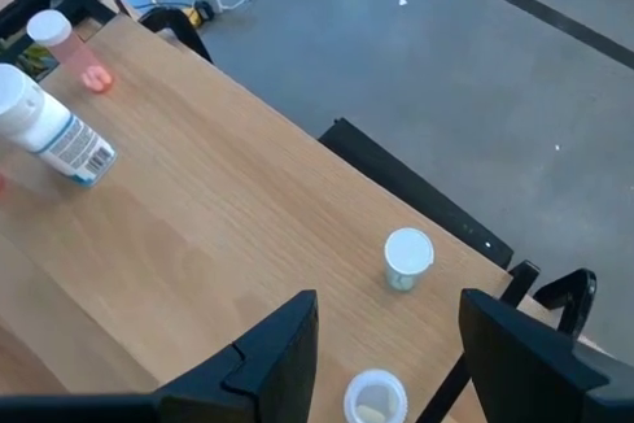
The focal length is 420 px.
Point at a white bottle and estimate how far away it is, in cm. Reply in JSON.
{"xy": [3, 99], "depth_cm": 24.3}
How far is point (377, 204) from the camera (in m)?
0.306
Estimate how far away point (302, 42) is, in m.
1.630
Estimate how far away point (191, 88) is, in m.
0.346
